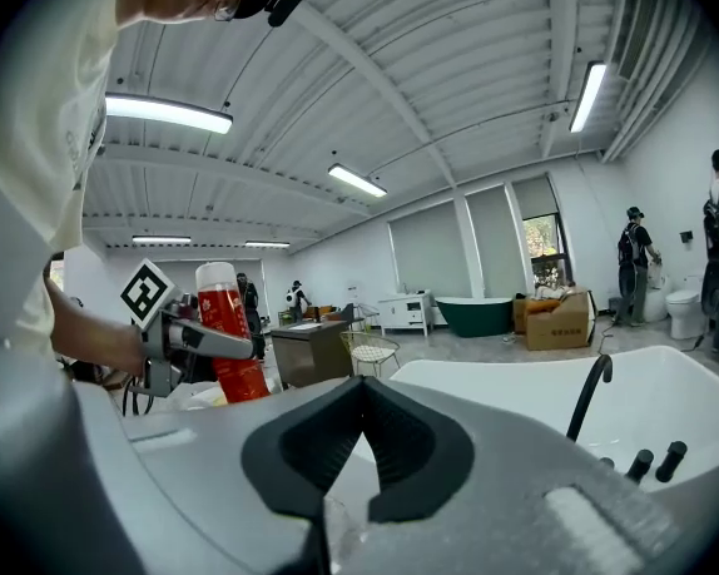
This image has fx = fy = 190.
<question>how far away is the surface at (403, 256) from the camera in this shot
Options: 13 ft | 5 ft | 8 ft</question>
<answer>13 ft</answer>
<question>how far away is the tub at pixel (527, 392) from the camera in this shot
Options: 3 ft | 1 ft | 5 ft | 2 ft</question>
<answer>2 ft</answer>
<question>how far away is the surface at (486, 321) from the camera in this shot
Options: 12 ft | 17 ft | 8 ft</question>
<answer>8 ft</answer>
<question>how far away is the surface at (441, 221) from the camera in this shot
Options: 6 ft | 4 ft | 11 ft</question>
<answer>11 ft</answer>
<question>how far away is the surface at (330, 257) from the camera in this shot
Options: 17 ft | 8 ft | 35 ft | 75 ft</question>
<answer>17 ft</answer>
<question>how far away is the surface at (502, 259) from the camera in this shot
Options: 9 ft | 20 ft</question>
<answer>9 ft</answer>
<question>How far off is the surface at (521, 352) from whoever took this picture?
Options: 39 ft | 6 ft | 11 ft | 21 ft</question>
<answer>6 ft</answer>
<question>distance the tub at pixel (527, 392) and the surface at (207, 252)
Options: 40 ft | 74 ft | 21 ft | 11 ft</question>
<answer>21 ft</answer>
